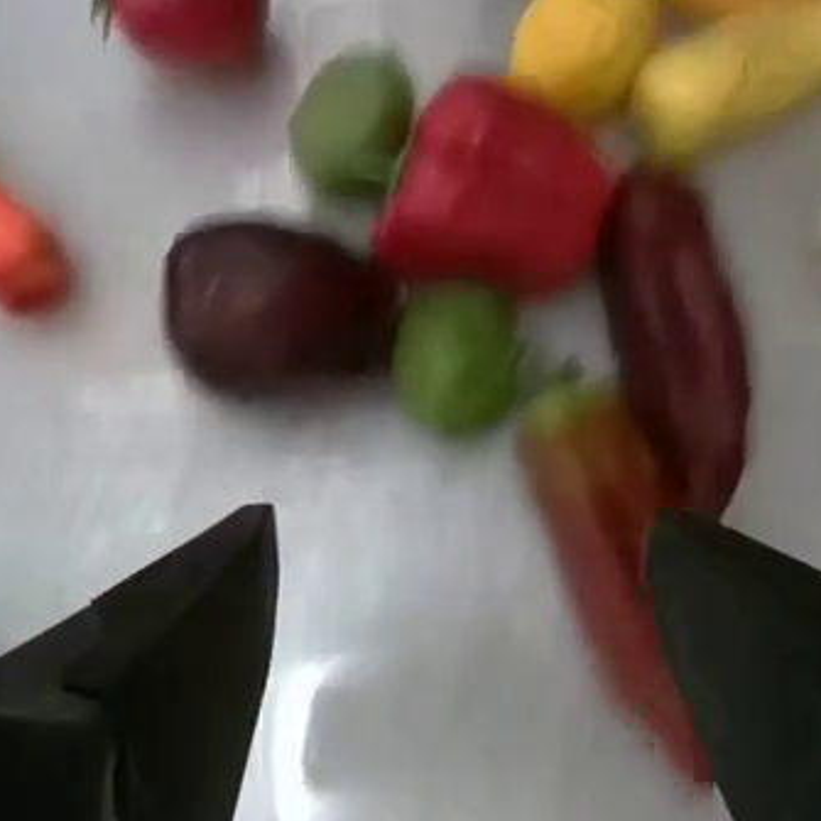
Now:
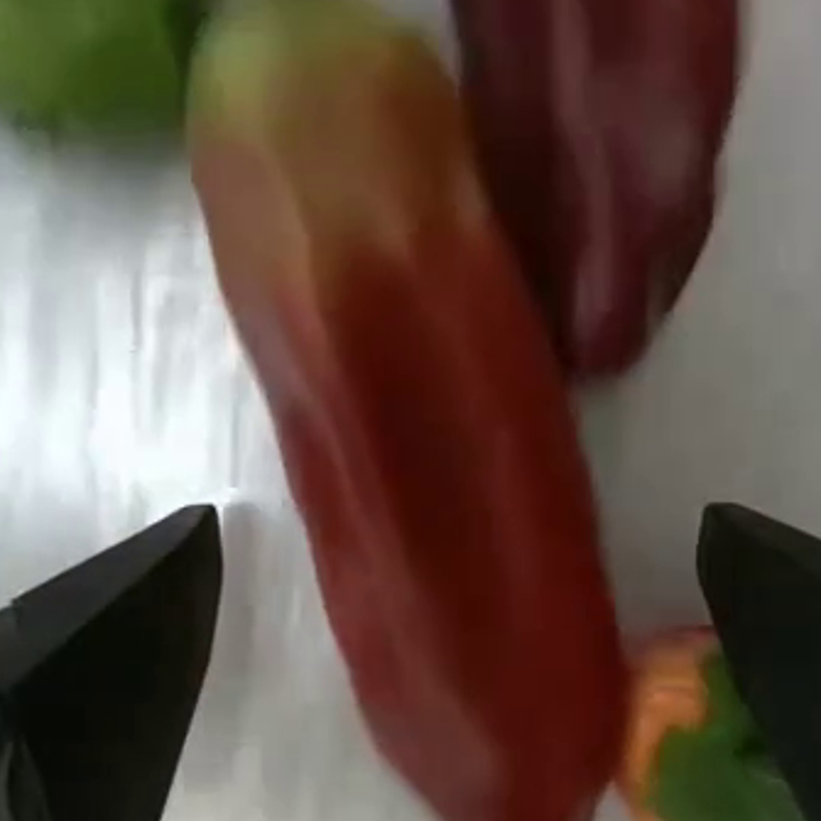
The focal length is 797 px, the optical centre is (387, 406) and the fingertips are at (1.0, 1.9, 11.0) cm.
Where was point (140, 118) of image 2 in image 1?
[489, 423]
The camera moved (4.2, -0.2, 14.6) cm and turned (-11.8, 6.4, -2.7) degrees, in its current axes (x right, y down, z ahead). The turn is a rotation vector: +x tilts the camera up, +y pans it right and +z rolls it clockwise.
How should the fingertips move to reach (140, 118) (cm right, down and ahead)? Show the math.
In image 1: (489, 423)
Lens distortion: small
With the camera's turn undone = (489, 423) rotated by (11.8, -6.4, 2.7) degrees = (403, 260)
Parallax in x = 403 - 140 = 263 px
Pixels from centre = 403 - 387 = 16 px
Depth = (focal length * move right - pixels from centre * move ahead) / parallax = (797 * 4.2 - 16 * 14.6) / 263 = (3347.4 - 233.6) / 263 = 3113.8 / 263 = 11.8 cm
Right of the camera = (x - centre x) * depth / focal length = (140 - 387) * 11.8 / 797 = -3.7 cm
Down from the camera = (y - centre y) * depth / focal length = (118 - 406) * 11.8 / 797 = -4.3 cm
Offset = (right, down, depth) - fingertips = (-3.7, -4.3, 11.8) - (1.0, 1.9, 11.0) = (-4.7, -6.2, 0.8) cm
Is that point where the fingertips would close? no
